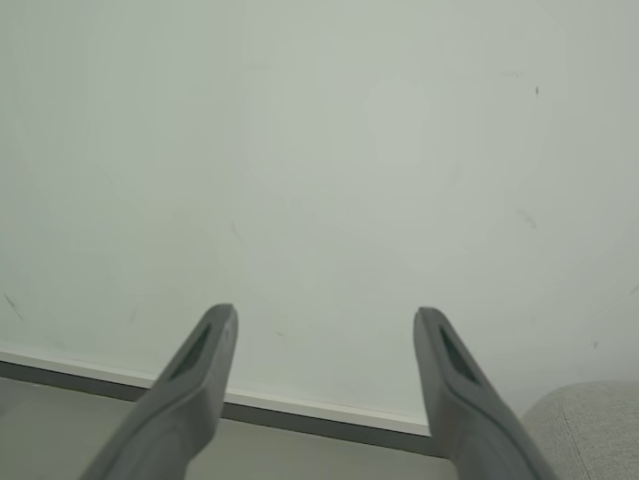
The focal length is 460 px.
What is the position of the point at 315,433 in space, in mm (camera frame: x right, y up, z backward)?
(-7, -328, -753)

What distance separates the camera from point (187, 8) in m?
0.586

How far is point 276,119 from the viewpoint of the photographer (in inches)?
23.95

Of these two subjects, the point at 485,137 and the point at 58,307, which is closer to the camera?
the point at 485,137

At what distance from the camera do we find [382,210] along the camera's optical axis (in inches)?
24.33

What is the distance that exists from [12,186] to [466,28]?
0.713 meters

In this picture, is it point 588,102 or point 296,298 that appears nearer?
point 588,102

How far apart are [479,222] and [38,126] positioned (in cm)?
65.9

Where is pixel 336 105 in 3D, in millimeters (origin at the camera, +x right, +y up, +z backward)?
(21, 173, -587)

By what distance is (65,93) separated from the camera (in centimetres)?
65.8

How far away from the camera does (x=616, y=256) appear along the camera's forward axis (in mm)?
572

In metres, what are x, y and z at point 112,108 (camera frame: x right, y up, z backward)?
(-0.295, 0.187, -0.651)

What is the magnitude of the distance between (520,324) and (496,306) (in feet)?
0.146

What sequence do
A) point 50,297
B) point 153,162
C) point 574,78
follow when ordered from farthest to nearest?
point 50,297
point 153,162
point 574,78

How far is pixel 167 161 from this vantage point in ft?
2.163

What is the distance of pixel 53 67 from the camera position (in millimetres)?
648

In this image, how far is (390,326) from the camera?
2.200 ft

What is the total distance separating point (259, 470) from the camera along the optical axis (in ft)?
2.246

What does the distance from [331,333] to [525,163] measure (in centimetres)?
36.6

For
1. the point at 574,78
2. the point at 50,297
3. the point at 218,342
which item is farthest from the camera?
the point at 50,297

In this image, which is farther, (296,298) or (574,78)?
(296,298)

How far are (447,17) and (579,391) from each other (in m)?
0.431
